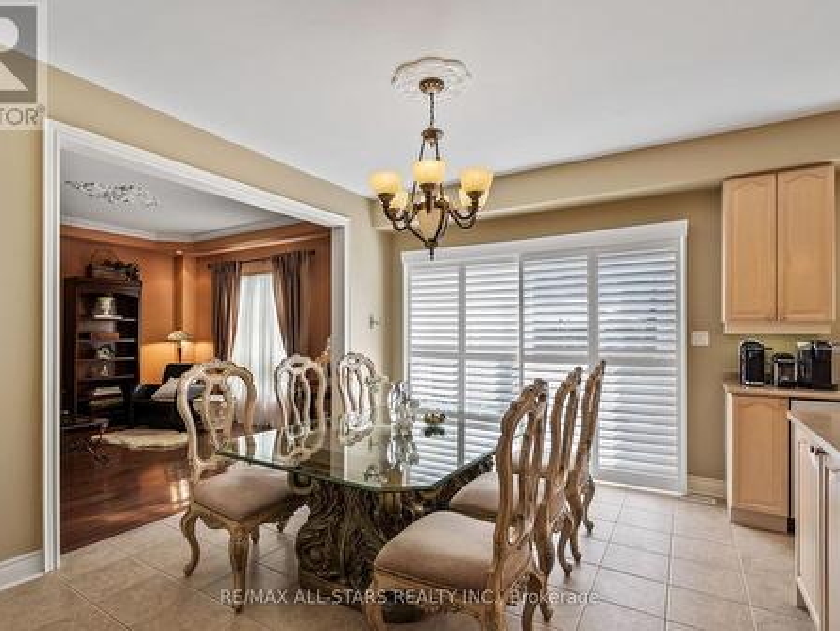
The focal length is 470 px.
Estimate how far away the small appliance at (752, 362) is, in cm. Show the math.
Opposite edges: (752, 339), (752, 385)
Real size ~ 32.4 cm
Apparent size = 385 - 339 = 46 px
Distance = focal length * real size / apparent size = 470 * 32.4 / 46 = 331.0 cm
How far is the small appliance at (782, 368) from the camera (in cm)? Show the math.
Opposite edges: (784, 352), (784, 387)
Real size ~ 23.6 cm
Apparent size = 387 - 352 = 35 px
Distance = focal length * real size / apparent size = 470 * 23.6 / 35 = 316.9 cm
